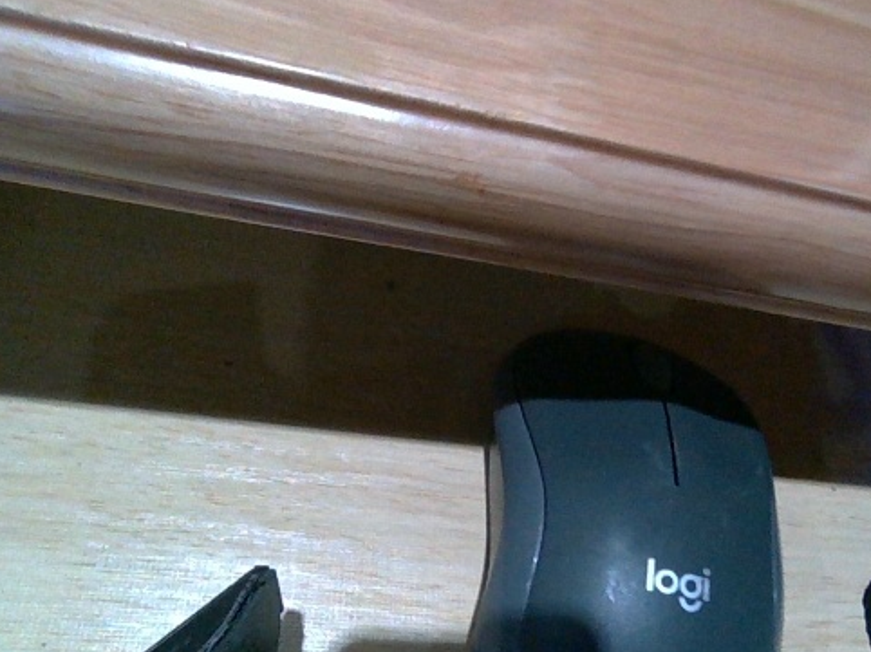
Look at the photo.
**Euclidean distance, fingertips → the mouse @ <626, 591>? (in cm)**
1.8

